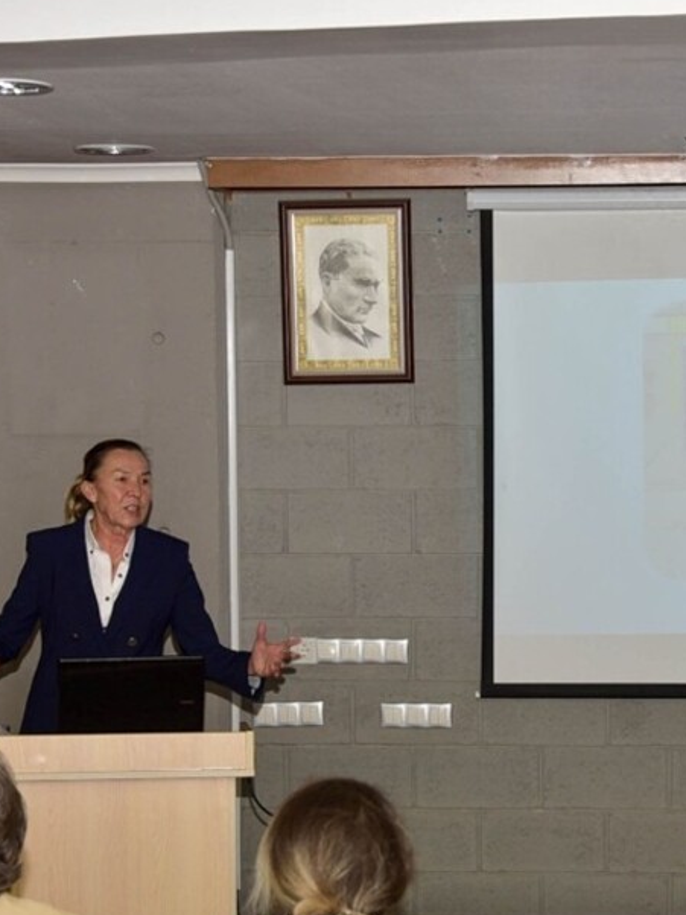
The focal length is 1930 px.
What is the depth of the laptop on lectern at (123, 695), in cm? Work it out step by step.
Edge pixels: (58, 698), (206, 694)
Actual size ≈ 35.8 cm
Size in pixels = √((206 − 58)² + (698 − 694)²) = 148 px
Depth = focal length × actual size / size in pixels = 1930 × 35.8 / 148 = 466.9 cm
